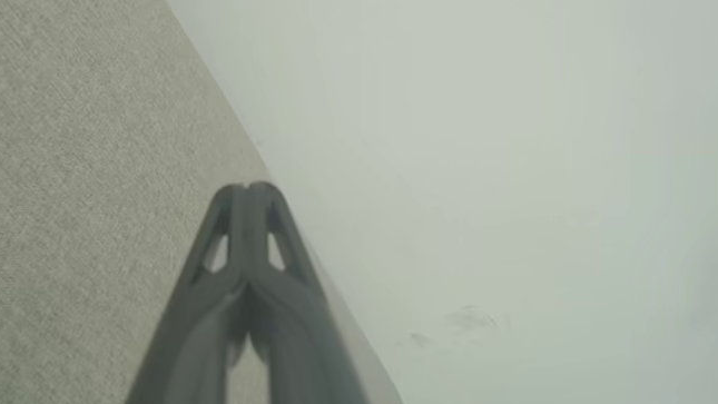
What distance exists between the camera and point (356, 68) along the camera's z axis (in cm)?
64.2

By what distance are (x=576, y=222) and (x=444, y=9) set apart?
0.380 meters

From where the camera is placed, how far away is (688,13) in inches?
24.99

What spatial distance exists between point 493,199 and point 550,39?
233 millimetres

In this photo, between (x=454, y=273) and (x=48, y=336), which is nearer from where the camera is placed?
(x=48, y=336)

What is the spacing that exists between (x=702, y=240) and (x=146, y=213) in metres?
0.839

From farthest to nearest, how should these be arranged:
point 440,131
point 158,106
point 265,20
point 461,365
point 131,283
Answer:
1. point 461,365
2. point 440,131
3. point 265,20
4. point 158,106
5. point 131,283

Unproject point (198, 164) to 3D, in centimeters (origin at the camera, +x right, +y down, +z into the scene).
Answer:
(-10.4, -2.5, 34.3)

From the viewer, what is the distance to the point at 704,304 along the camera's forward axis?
954mm

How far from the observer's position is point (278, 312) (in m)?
0.076

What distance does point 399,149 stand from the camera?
721mm

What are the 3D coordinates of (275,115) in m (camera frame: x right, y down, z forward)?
(-0.105, -0.110, 0.674)

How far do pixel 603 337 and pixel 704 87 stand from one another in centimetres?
46.4

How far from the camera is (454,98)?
67.9 cm

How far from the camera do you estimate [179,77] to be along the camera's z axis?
36.0 centimetres

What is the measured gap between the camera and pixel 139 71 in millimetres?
307

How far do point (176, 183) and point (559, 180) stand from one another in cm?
59.4

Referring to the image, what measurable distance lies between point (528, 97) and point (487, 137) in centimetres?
6.9

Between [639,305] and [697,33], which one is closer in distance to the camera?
[697,33]

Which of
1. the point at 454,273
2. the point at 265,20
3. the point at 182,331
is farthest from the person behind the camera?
the point at 454,273

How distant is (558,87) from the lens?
0.681 metres

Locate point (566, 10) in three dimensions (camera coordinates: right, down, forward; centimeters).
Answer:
(22.2, -21.0, 62.1)
